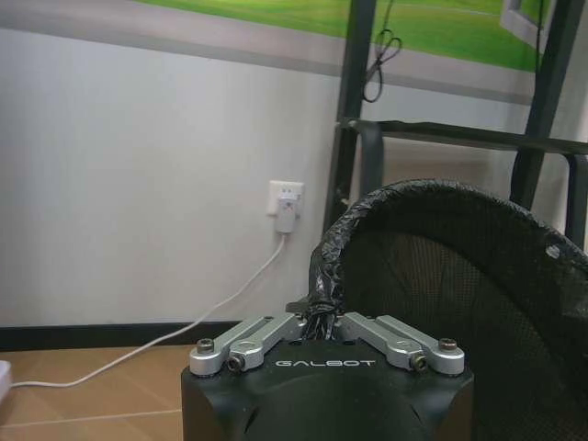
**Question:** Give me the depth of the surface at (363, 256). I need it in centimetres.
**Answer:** approximately 26.1 centimetres

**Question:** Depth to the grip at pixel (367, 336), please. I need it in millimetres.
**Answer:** approximately 152 millimetres

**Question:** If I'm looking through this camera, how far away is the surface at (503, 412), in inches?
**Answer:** approximately 10.1 inches

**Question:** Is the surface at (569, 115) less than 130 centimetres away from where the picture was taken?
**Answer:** yep

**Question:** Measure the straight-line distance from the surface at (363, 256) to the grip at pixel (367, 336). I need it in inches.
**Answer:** approximately 4.4 inches

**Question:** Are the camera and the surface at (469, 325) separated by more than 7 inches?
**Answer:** yep

